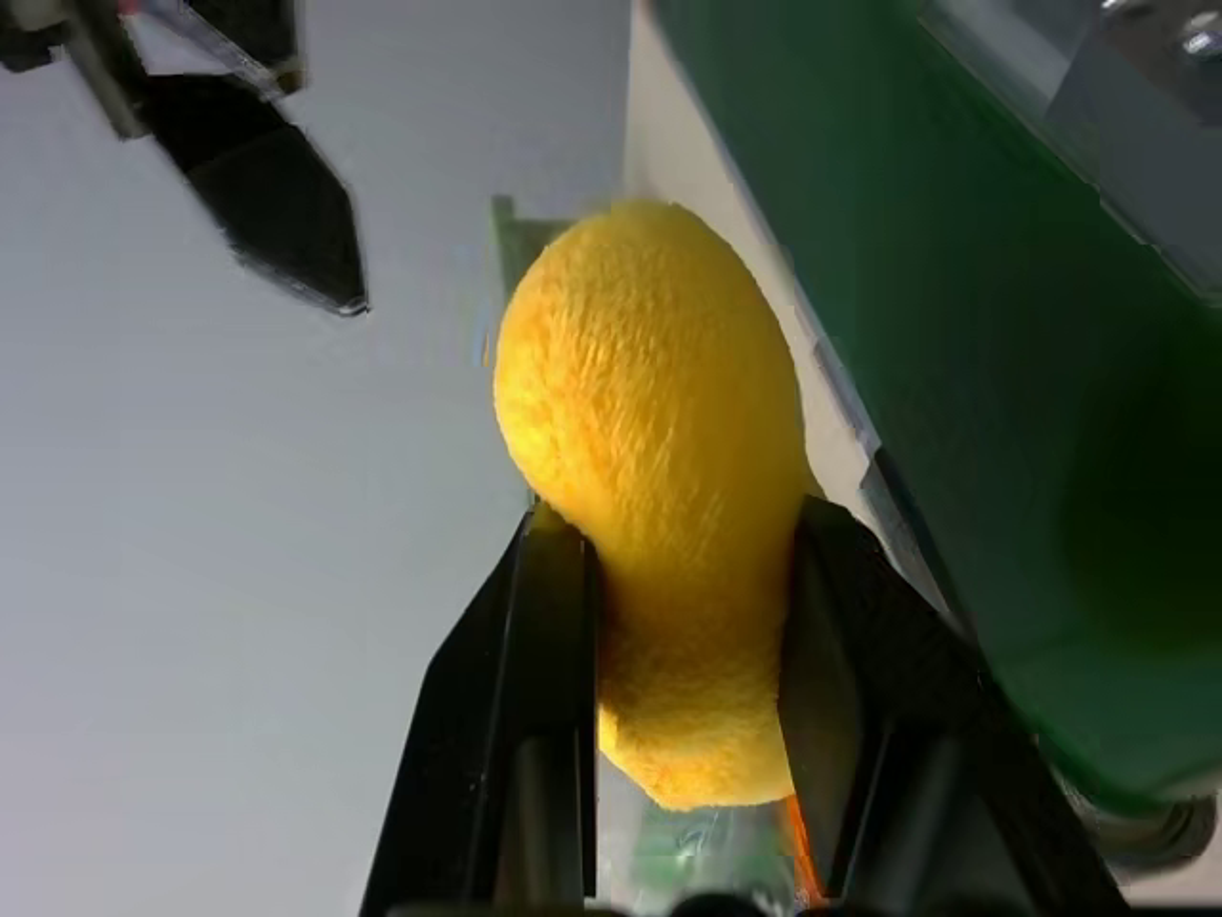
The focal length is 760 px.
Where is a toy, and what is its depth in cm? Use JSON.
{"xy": [659, 495], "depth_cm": 7.5}
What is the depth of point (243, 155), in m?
0.18
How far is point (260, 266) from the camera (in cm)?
17.4
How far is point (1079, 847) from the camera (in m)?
0.06
